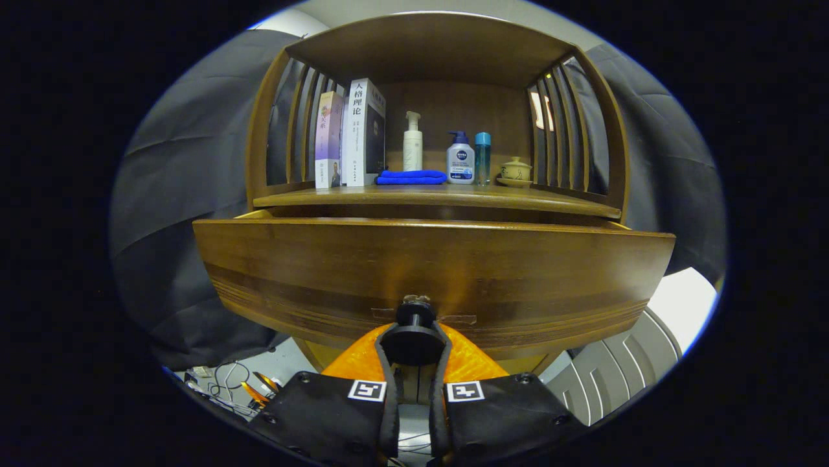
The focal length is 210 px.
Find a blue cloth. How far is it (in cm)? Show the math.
Pixel: (416, 177)
Opposite edges: (377, 177), (446, 177)
Size in the image = 446 − 377 = 69 px
Real size ≈ 13.3 cm
Distance = focal length × real size / size in the image = 210 × 13.3 / 69 = 40.5 cm
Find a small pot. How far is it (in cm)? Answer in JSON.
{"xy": [513, 169], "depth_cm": 42.2}
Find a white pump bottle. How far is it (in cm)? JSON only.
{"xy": [412, 137], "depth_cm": 41.4}
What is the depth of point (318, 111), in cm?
30.8
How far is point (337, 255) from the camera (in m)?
0.127
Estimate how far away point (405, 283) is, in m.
0.130
